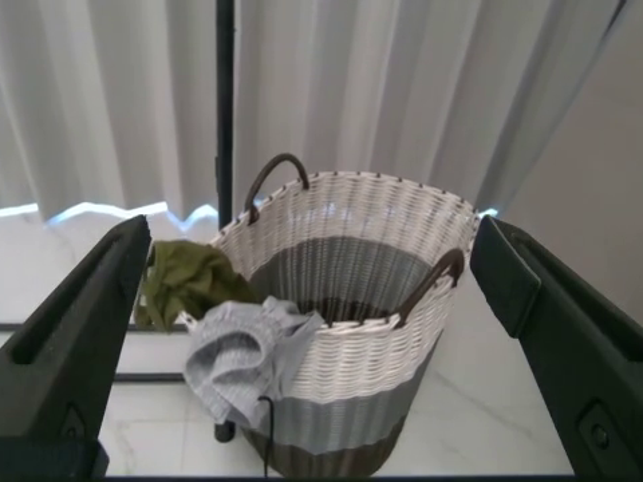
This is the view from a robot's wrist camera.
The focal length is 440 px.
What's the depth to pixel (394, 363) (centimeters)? 57.1 centimeters
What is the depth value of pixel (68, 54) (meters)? 1.084 meters
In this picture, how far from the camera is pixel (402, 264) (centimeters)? 90.2 centimeters
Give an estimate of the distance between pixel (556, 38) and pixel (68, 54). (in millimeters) 1360 millimeters
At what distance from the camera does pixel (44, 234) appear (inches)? 48.1 inches
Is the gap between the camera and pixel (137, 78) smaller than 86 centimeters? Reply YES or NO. NO
